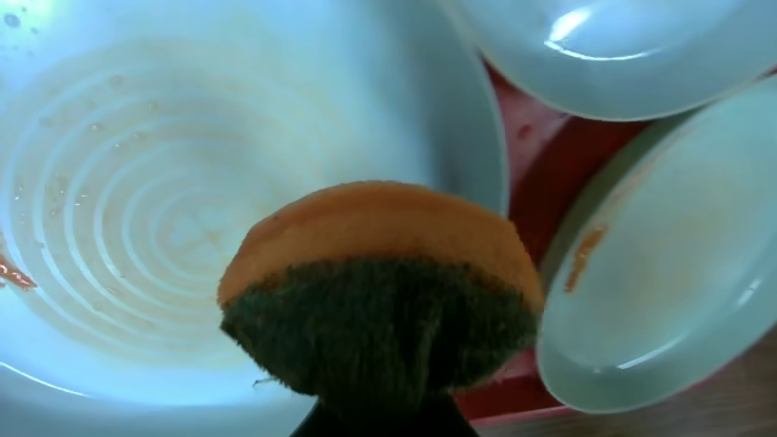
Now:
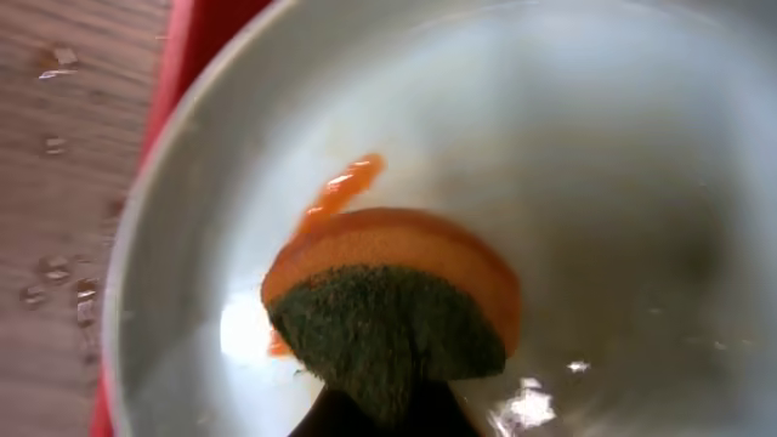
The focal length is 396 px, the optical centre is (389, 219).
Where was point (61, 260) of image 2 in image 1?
out of view
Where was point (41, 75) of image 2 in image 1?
out of view
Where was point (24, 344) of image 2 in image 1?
out of view
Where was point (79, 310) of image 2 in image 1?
out of view
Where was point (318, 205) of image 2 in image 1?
out of view
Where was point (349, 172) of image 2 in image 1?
out of view
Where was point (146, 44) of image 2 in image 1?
out of view
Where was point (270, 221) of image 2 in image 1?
out of view
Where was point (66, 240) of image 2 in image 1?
out of view
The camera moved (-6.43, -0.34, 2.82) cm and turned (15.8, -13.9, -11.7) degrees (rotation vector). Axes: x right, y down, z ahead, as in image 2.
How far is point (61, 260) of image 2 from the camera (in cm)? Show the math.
Match in image 1: out of view, so can't triangulate
Estimated depth ≈ 9.8 cm
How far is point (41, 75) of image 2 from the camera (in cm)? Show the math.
Match in image 1: out of view, so can't triangulate
Estimated depth ≈ 8.8 cm
